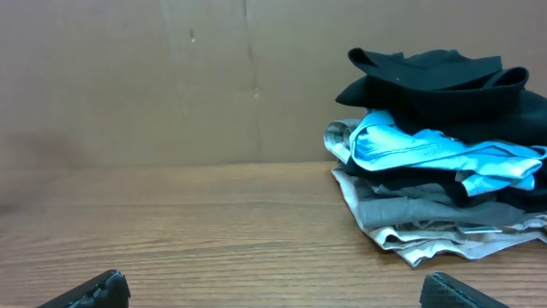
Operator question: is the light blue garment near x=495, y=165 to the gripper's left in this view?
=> No
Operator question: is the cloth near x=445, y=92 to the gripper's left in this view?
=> No
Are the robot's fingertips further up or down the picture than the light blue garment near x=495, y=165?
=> In the picture, the robot's fingertips appear further down.
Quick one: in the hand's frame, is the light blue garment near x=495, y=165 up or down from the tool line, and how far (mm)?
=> You'd move 53 millimetres down.
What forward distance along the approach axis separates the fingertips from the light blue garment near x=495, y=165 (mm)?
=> About 222 millimetres along the axis.
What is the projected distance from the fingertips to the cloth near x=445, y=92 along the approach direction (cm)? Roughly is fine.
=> Something like 23 centimetres.
